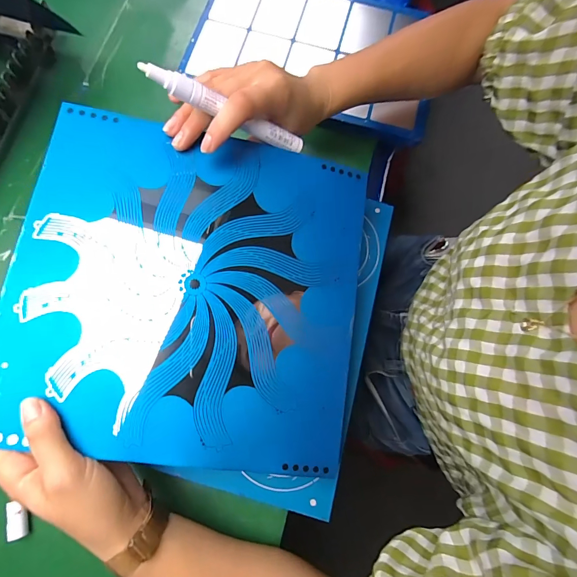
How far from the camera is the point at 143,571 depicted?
0.673ft

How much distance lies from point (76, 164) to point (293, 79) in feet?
0.595

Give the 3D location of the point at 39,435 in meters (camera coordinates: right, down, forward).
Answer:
(-0.156, 0.092, 0.195)

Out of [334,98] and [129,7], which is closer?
[334,98]

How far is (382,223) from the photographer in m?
0.359

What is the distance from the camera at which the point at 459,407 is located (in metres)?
0.251

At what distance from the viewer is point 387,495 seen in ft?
1.985

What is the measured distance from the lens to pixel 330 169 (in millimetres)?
302

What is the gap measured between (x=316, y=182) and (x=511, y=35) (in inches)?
7.57

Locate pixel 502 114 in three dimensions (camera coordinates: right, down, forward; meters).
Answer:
(0.190, -0.155, 0.327)

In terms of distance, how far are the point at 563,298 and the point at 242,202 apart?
0.743 feet

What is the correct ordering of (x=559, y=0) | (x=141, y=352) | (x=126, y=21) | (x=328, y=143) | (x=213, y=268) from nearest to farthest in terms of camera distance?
(x=141, y=352)
(x=213, y=268)
(x=559, y=0)
(x=328, y=143)
(x=126, y=21)

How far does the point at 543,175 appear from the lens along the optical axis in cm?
28.5

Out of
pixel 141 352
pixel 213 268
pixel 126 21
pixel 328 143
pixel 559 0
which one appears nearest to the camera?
pixel 141 352

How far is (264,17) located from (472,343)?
19.59 inches

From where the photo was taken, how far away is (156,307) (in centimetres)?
24.2

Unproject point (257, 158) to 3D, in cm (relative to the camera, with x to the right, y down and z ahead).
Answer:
(-2.7, -10.6, 28.5)

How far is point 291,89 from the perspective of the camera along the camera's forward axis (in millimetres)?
274

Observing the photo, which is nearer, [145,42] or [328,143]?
[328,143]

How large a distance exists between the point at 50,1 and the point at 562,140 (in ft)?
2.096

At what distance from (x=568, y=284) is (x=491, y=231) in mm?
79

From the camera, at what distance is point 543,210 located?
0.819 feet

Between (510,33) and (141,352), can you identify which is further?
(510,33)
